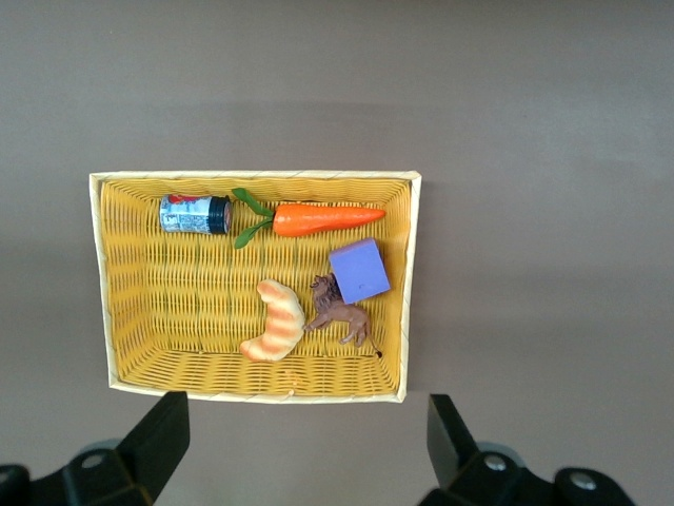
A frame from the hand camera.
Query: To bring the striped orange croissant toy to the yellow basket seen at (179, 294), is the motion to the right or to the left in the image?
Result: Left.
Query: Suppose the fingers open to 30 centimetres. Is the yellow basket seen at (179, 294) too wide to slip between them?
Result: Yes.
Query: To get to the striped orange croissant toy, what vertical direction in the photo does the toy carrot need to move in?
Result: Down.
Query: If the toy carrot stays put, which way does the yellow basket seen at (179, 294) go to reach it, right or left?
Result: Right.
